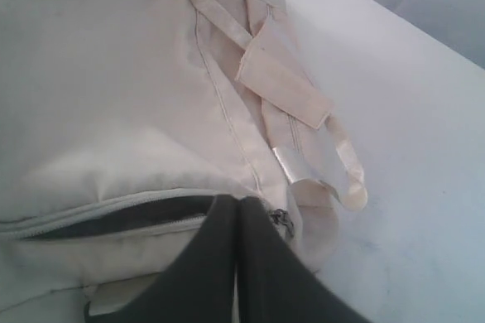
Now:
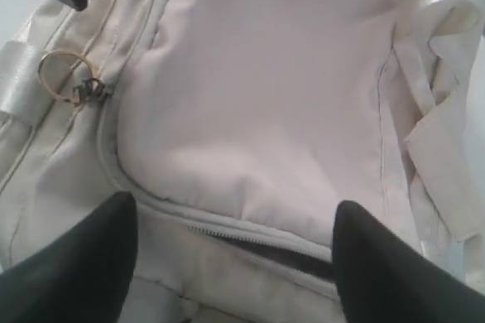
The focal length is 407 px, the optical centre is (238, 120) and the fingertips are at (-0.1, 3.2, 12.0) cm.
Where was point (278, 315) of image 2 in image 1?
[156, 262]
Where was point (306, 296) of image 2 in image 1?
[167, 238]
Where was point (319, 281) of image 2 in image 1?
[173, 223]
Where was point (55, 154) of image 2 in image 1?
out of view
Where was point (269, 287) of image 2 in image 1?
[137, 249]
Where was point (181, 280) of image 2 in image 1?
[74, 278]
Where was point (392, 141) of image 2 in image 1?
[225, 85]
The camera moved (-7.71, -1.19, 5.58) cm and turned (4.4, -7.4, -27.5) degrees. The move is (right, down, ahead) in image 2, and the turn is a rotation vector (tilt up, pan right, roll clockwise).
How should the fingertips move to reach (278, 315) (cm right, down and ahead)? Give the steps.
Match in image 1: (156, 262)
Lens distortion: small
Without the rotation = (156, 262) rotated by (-4.4, 7.4, 27.5) degrees = (143, 250)
Disparity in x = 143 - 278 = -135 px
Pixels from centre = 143 - 238 = -95 px
Depth = (focal length * move right - pixels from centre * move ahead) / disparity = (407 * (-7.71) - (-95) * 5.58) / (-135) = (-3137.97 - (-530.1)) / (-135) = -2607.87 / (-135) = 19.3 cm
Right of the camera = (x - centre x) * depth / focal length = (278 - 238) * 19.3 / 407 = 1.9 cm
Down from the camera = (y - centre y) * depth / focal length = (315 - 120) * 19.3 / 407 = 9.2 cm
Offset = (right, down, depth) - fingertips = (1.9, 9.2, 19.3) - (-0.1, 3.2, 12.0) = (2.0, 6.0, 7.3) cm
Between the fingers? no
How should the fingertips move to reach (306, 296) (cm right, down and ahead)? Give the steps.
Match in image 1: (167, 238)
Lens distortion: small
Without the rotation = (167, 238) rotated by (-4.4, 7.4, 27.5) degrees = (164, 234)
Disparity in x = 164 - 306 = -142 px
Pixels from centre = 164 - 238 = -74 px
Depth = (focal length * move right - pixels from centre * move ahead) / disparity = (407 * (-7.71) - (-74) * 5.58) / (-142) = (-3137.97 - (-412.92)) / (-142) = -2725.05 / (-142) = 19.2 cm
Right of the camera = (x - centre x) * depth / focal length = (306 - 238) * 19.2 / 407 = 3.2 cm
Down from the camera = (y - centre y) * depth / focal length = (296 - 120) * 19.2 / 407 = 8.3 cm
Offset = (right, down, depth) - fingertips = (3.2, 8.3, 19.2) - (-0.1, 3.2, 12.0) = (3.3, 5.1, 7.2) cm
Between the fingers? no
